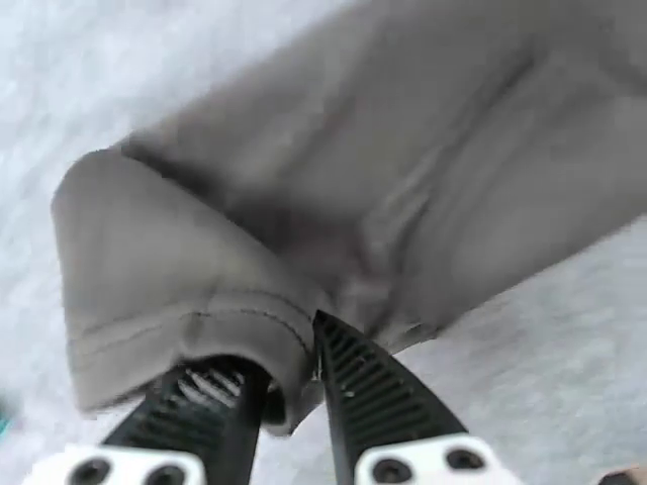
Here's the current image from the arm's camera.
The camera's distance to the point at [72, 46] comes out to 188 millimetres.
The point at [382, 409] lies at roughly 87 millimetres from the camera.
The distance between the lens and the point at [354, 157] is 184 millimetres.
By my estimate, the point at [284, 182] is 188 millimetres from the camera.
